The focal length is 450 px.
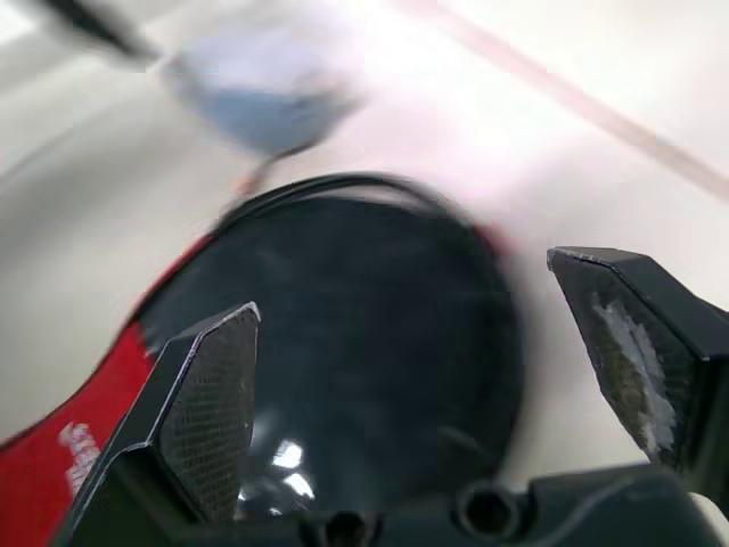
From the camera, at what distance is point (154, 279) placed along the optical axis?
0.237 metres

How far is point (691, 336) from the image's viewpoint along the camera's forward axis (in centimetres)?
6.1

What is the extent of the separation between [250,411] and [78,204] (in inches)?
9.51

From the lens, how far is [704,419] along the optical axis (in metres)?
0.061

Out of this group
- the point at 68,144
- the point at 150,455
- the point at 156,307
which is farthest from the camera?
the point at 68,144

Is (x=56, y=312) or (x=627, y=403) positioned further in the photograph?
(x=56, y=312)

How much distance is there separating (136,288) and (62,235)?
0.223 feet

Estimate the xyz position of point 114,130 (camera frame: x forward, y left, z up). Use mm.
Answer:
(300, 164, 96)

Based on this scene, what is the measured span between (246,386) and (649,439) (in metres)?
0.074

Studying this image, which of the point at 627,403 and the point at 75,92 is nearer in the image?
the point at 627,403

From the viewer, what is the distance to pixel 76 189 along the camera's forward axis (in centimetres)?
27.7

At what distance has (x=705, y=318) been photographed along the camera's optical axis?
63 millimetres

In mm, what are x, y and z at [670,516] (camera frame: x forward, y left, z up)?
(41, -29, -23)

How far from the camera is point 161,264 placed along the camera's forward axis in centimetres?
24.1

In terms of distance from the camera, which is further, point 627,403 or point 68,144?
point 68,144

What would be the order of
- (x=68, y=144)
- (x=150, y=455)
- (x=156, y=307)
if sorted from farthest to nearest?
(x=68, y=144), (x=156, y=307), (x=150, y=455)

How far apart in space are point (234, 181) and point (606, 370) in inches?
9.05

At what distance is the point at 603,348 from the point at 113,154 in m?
0.304

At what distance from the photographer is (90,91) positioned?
0.321 meters

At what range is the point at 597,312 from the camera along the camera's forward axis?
8.5 cm

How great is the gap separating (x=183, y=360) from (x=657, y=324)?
7.4cm

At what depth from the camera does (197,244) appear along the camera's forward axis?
24.4 cm

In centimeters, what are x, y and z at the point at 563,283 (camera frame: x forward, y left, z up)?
(10.0, -4.6, -0.2)
